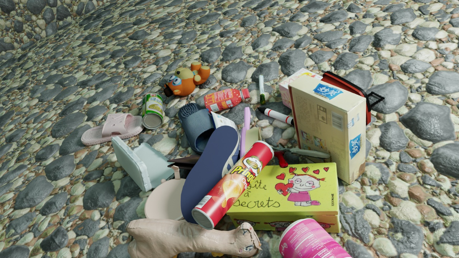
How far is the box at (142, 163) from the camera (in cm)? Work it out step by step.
Edges: (114, 136), (156, 187)
Actual size parallel to the image plane ≈ 18.1 cm
Size in pixels = √((156 − 114)² + (187 − 136)²) = 66 px
Focal length ≈ 330 px
Distance from the camera = focal length × actual size / size in pixels = 330 × 18.1 / 66 = 90.5 cm
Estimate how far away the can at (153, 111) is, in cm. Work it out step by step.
Edges: (152, 92), (151, 130)
Actual size parallel to the image plane ≈ 12.3 cm
Size in pixels = √((152 − 151)² + (130 − 92)²) = 38 px
Distance from the camera = focal length × actual size / size in pixels = 330 × 12.3 / 38 = 106.8 cm
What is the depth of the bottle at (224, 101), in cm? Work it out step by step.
Edges: (204, 105), (249, 93)
Actual size parallel to the image plane ≈ 14.1 cm
Size in pixels = √((249 − 204)² + (105 − 93)²) = 47 px
Distance from the camera = focal length × actual size / size in pixels = 330 × 14.1 / 47 = 99.0 cm
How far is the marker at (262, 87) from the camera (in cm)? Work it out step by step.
Edges: (261, 74), (262, 104)
Actual size parallel to the image plane ≈ 9.5 cm
Size in pixels = √((262 − 261)² + (104 − 74)²) = 30 px
Distance from the camera = focal length × actual size / size in pixels = 330 × 9.5 / 30 = 104.5 cm
